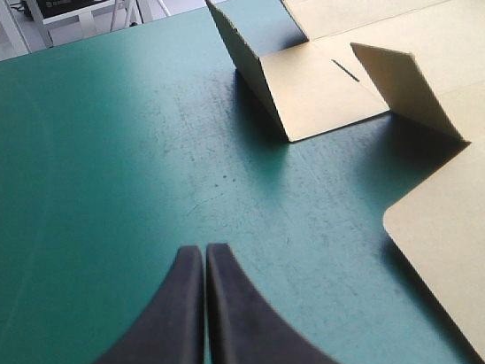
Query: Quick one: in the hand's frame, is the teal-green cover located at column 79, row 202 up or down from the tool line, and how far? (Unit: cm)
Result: 11 centimeters down
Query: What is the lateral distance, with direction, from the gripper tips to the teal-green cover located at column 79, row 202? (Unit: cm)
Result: 11 centimeters to the left
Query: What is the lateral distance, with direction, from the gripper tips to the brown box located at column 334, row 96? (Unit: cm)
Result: 15 centimeters to the right
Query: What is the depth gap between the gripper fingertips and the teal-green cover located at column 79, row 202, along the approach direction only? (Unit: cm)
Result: 28 centimeters
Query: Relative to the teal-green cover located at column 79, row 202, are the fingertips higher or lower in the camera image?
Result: lower
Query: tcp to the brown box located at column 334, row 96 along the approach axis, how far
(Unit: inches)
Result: 14 inches
